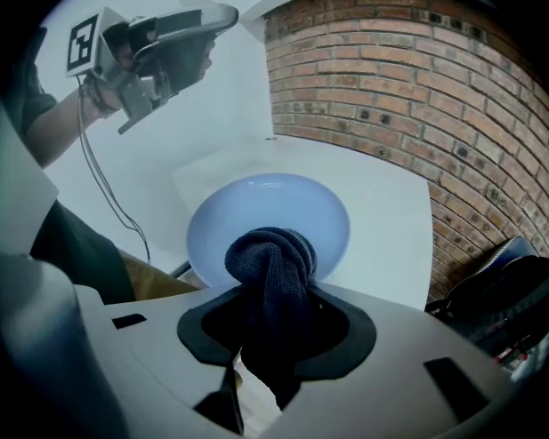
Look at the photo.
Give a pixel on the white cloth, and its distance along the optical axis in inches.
Not in frame
Which is more close to camera, the plate or the spot at pixel x=281, y=113?
plate
Along the viewing direction, how far away is the cloth? (in inches) Number only.
3.5
